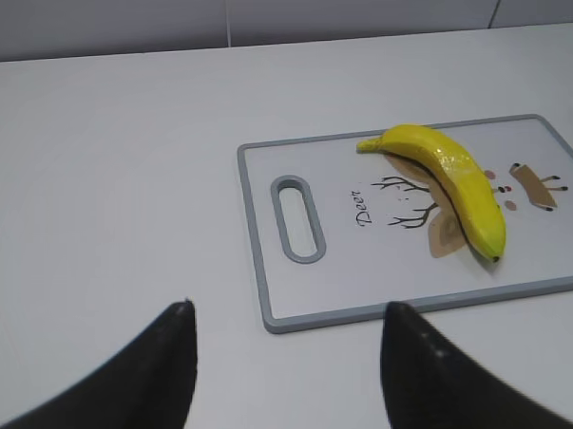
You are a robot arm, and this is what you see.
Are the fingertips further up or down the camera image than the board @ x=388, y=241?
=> In the camera image, the fingertips appear further down.
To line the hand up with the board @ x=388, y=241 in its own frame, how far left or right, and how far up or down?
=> It's 95 mm right and 99 mm down.
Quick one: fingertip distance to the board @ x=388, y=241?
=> 320 mm, roughly.
